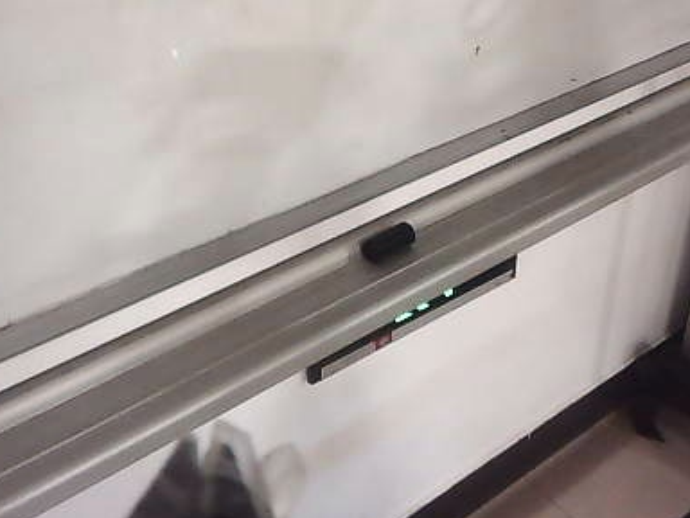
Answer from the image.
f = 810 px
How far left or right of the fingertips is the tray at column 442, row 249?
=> The side offset from the fingertips to the tray at column 442, row 249 works out to 111 mm right.
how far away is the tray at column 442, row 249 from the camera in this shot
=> The tray at column 442, row 249 is at a depth of 519 mm.
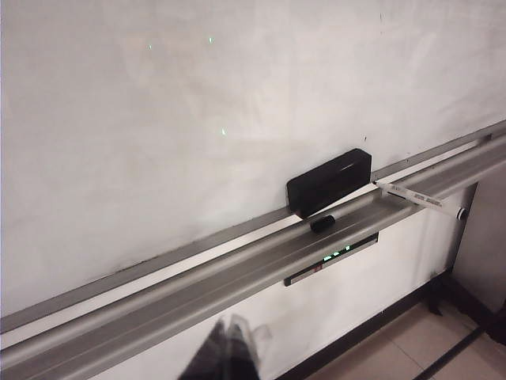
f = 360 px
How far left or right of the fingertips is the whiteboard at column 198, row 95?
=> The side offset from the fingertips to the whiteboard at column 198, row 95 works out to 54 mm left.
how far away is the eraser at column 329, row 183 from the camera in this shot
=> The eraser at column 329, row 183 is at a depth of 482 mm.
